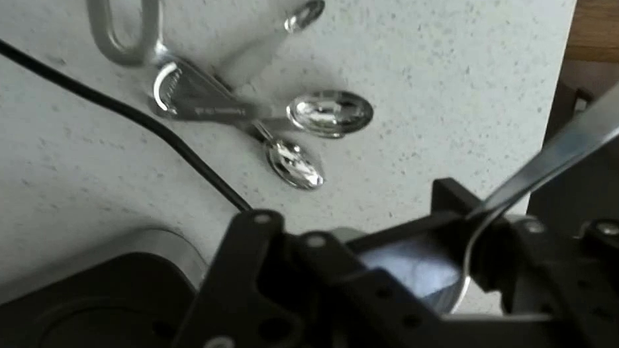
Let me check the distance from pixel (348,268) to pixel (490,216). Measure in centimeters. 5.6 cm
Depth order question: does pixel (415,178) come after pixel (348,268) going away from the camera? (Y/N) Y
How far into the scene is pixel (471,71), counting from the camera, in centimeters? 29.6 cm
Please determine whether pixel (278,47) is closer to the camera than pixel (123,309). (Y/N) Y
